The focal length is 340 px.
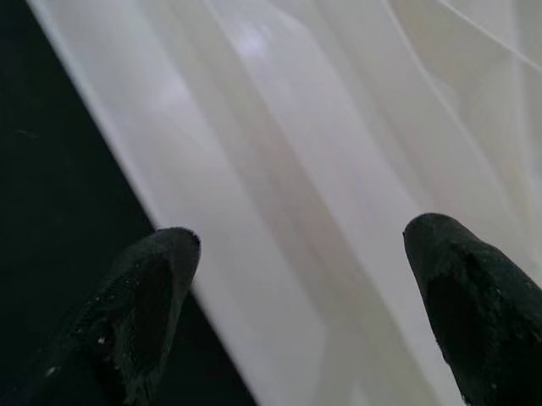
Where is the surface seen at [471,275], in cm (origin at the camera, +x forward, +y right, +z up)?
(6.8, 4.0, -1.5)

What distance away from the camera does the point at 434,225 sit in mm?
88

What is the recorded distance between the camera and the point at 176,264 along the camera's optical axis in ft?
0.28

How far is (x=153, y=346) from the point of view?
0.235 ft

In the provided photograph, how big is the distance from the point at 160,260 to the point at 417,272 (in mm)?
64

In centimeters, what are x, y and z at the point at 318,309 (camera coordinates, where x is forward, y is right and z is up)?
(13.9, 1.9, -4.5)

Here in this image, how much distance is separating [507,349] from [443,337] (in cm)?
1.9

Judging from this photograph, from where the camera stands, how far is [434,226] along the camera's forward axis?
3.45 inches

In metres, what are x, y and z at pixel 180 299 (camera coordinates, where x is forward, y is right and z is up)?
(0.088, -0.023, -0.026)

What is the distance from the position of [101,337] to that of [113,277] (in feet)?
0.04

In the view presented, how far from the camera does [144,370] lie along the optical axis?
68mm

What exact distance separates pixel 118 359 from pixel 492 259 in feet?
0.24

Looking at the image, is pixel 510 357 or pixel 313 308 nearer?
pixel 510 357

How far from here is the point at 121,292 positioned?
65 mm

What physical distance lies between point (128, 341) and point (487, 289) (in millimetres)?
67

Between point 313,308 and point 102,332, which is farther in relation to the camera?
point 313,308

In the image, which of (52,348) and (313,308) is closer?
(52,348)

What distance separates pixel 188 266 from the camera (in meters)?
0.09

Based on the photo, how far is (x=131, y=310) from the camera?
6.4cm

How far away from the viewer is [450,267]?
7.4 cm
